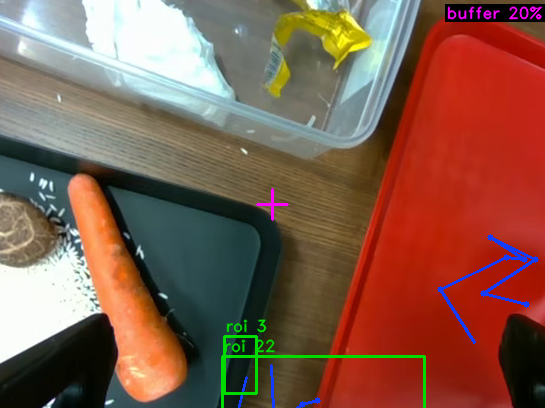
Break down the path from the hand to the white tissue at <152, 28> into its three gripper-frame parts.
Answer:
left: 97 mm, up: 57 mm, forward: 191 mm
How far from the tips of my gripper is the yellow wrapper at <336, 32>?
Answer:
240 mm
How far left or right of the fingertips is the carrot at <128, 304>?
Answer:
left: 111 mm
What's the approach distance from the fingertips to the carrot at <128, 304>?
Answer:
116 mm
